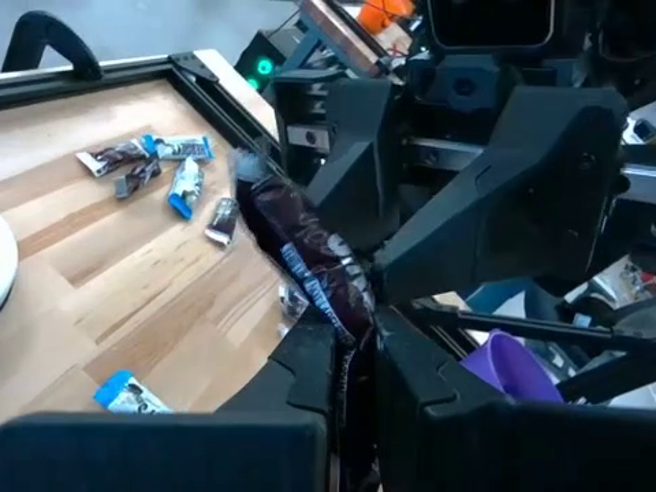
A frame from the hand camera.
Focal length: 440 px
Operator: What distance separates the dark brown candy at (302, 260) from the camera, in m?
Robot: The camera is 0.093 meters from the dark brown candy at (302, 260).
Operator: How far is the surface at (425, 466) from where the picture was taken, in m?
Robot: It's roughly 0.066 meters from the lens.
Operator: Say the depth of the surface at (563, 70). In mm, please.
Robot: Roughly 154 millimeters from the viewpoint.
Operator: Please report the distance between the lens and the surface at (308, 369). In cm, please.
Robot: 7.1 centimeters from the camera.
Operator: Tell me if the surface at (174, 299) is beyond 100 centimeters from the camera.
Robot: Nope
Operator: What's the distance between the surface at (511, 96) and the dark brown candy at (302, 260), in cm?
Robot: Looks like 8.9 centimeters.
